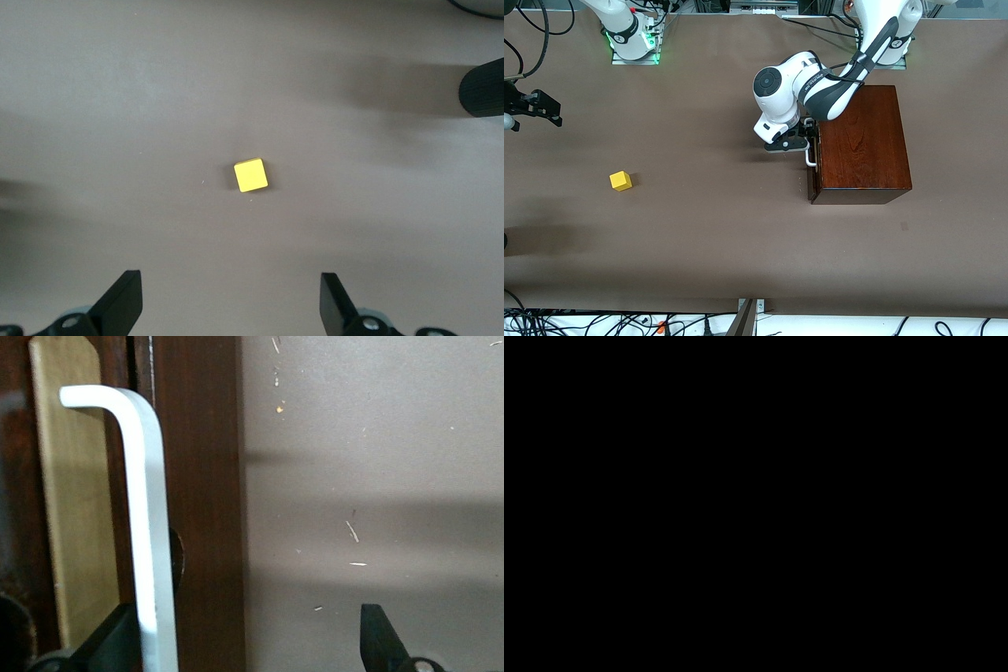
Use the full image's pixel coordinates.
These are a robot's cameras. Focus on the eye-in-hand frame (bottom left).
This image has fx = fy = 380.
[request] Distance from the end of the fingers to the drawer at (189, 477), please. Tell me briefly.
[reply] That's about 7.9cm.
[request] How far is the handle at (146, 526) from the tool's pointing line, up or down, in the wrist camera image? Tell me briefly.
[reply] 4.6cm up in the wrist view.
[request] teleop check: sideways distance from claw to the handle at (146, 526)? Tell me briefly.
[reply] For the handle at (146, 526): 3.3cm to the left.
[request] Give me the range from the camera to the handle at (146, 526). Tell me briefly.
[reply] Somewhere near 12.8cm.
